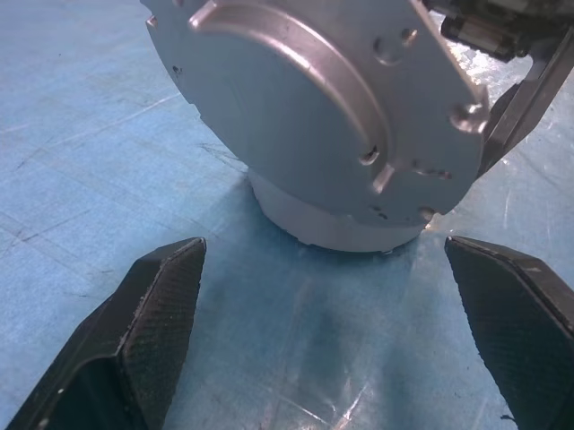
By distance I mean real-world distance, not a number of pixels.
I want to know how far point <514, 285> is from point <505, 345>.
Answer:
0.5 inches.
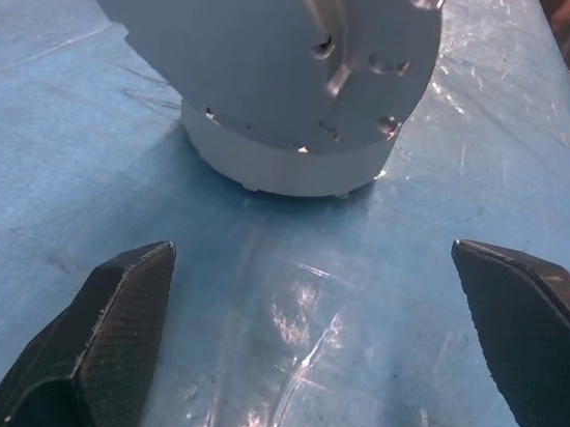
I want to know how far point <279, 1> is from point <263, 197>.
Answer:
3.5 inches.
